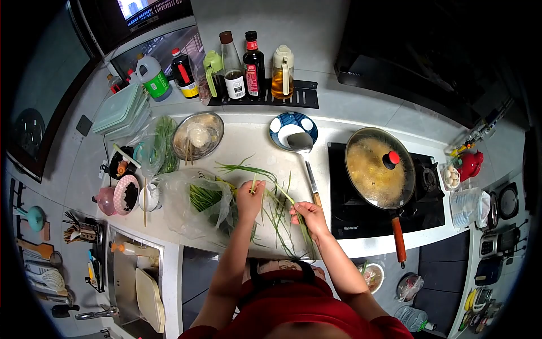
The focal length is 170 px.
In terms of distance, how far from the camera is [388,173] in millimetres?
502

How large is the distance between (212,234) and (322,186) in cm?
46.7

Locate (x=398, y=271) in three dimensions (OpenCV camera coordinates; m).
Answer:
(1.377, 1.086, 1.254)

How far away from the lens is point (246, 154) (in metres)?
0.766

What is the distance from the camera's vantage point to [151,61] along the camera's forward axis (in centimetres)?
52.0

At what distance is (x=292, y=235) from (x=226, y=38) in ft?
2.282

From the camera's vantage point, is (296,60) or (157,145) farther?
(157,145)

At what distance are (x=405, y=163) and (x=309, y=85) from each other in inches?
19.31

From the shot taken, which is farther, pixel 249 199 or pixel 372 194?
pixel 372 194

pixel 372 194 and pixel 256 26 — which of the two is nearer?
pixel 256 26

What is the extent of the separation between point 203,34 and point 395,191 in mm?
819

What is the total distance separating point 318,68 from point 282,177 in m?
0.451

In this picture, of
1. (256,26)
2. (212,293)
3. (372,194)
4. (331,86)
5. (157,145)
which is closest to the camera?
(212,293)

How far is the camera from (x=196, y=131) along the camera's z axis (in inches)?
29.28

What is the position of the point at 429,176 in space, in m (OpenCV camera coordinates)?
(0.876, 0.029, 0.657)

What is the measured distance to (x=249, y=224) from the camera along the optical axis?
41.0cm

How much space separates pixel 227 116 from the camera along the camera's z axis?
2.646 ft

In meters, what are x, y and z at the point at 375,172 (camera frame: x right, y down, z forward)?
(0.355, 0.005, 0.515)

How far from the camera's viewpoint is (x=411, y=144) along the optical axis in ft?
2.546

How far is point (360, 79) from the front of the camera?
540 millimetres

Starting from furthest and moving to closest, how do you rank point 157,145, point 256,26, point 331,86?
point 157,145 → point 331,86 → point 256,26

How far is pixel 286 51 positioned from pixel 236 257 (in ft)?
1.889

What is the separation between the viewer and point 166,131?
71.7 cm
